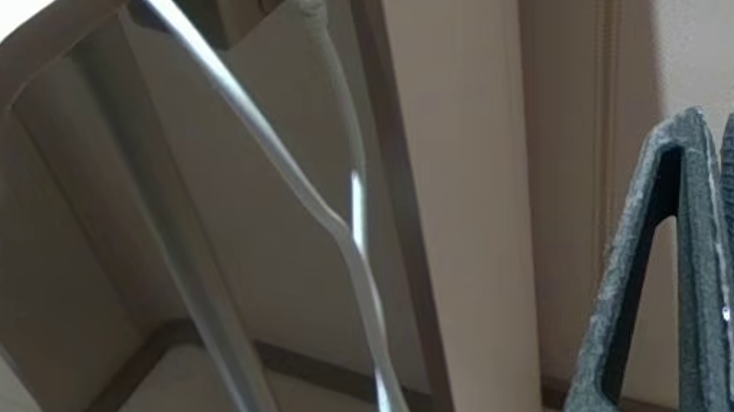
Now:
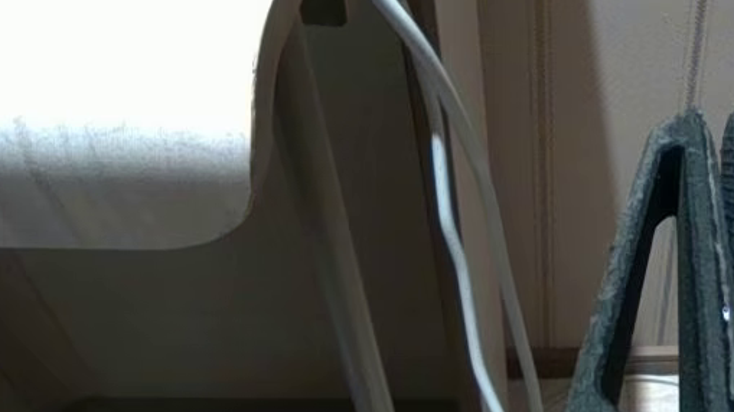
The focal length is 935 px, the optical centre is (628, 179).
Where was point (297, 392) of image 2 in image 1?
[360, 365]
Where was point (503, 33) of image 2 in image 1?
[568, 70]
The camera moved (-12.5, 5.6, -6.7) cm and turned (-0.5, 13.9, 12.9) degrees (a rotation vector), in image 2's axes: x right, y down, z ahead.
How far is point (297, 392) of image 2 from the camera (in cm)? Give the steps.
Match in image 1: (360, 365)
Lens distortion: small
Corrected for the turn = (360, 365) rotated by (0.5, -13.9, -12.9) degrees = (149, 463)
Disparity in x = 149 - 297 = -148 px
Pixels from centre = 149 - 628 = -479 px
Depth = (focal length * move right - pixels from centre * move ahead) / disparity = (935 * (-12.5) - (-479) * (-6.7)) / (-148) = (-11687.5 - 3209.3) / (-148) = -14896.8 / (-148) = 100.7 cm
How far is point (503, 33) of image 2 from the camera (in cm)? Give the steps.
Match in image 1: (568, 70)
Lens distortion: small
Corrected for the turn = (568, 70) rotated by (0.5, -13.9, -12.9) degrees = (308, 99)
Disparity in x = 308 - 503 = -195 px
Pixels from centre = 308 - 628 = -320 px
Depth = (focal length * move right - pixels from centre * move ahead) / disparity = (935 * (-12.5) - (-320) * (-6.7)) / (-195) = (-11687.5 - 2144) / (-195) = -13831.5 / (-195) = 70.9 cm
